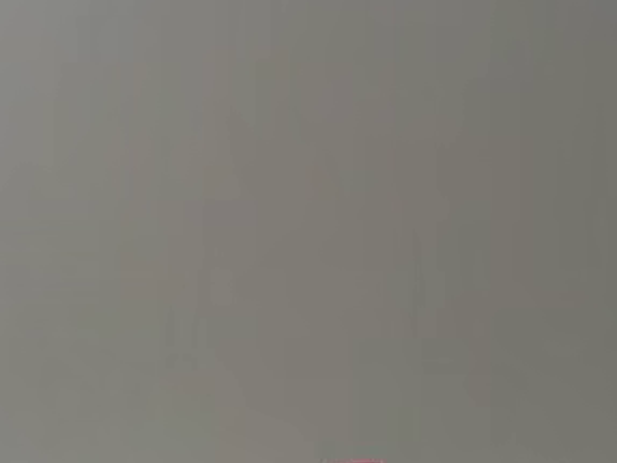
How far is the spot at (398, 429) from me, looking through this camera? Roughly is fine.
approx. 37 centimeters

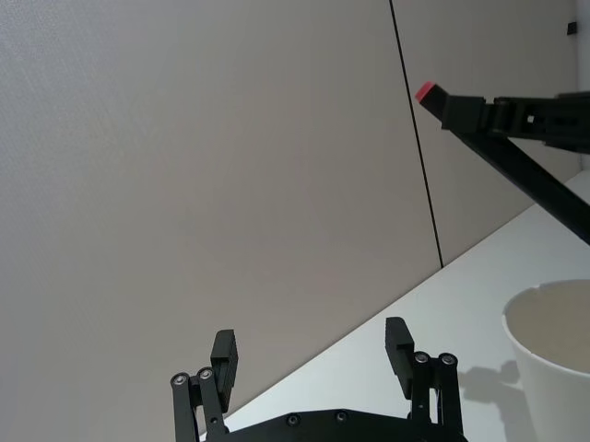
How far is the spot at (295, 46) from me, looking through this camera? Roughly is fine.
approx. 37 centimeters

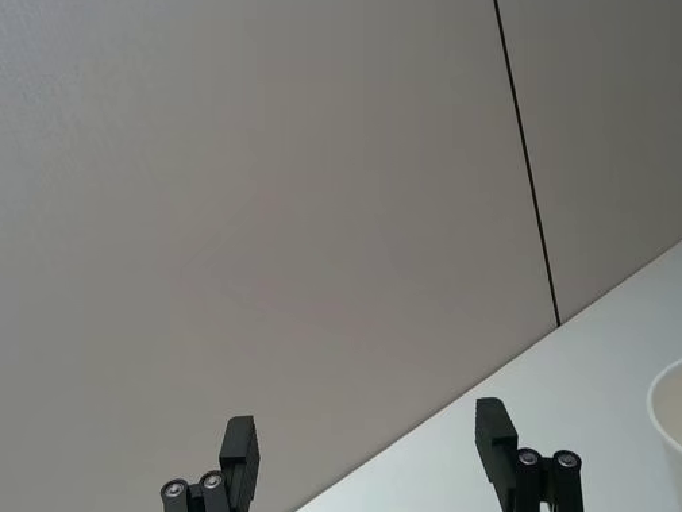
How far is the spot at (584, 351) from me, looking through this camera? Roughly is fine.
approx. 47 centimeters

